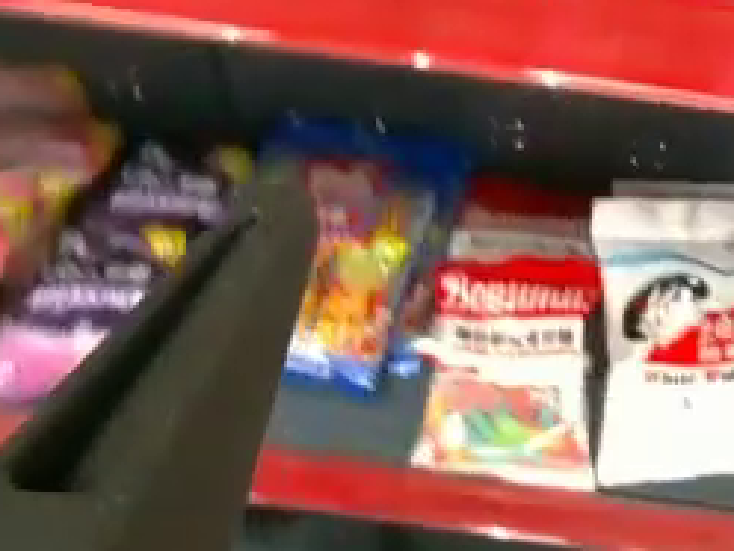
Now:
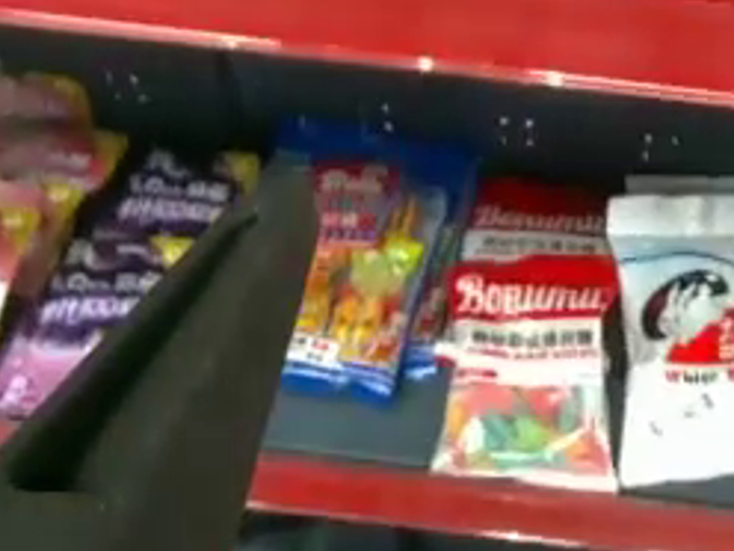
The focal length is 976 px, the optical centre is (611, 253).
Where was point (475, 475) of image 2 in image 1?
[454, 470]
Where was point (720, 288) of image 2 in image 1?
[701, 292]
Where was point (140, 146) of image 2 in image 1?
[133, 137]
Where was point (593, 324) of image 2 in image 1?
[575, 324]
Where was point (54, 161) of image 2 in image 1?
[48, 150]
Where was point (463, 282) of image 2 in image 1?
[447, 280]
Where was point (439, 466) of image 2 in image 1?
[419, 461]
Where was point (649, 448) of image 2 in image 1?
[626, 447]
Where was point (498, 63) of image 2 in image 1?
[494, 62]
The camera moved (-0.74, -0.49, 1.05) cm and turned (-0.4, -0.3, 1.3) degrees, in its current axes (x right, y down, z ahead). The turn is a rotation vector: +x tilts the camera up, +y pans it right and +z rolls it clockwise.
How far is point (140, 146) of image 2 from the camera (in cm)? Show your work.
Match in image 1: (133, 137)
Lens distortion: small
Without the rotation = (133, 137) rotated by (0.4, 0.3, -1.3) degrees = (136, 141)
Parallax in y = 141 - 146 = -5 px, too small to triangulate
Depth by eye ≈ 84.2 cm
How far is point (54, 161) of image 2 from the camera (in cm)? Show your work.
Match in image 1: (48, 150)
Lens distortion: small
Without the rotation = (48, 150) rotated by (0.4, 0.3, -1.3) degrees = (52, 156)
Parallax in y = 156 - 161 = -5 px, too small to triangulate
Depth by eye ≈ 81.6 cm
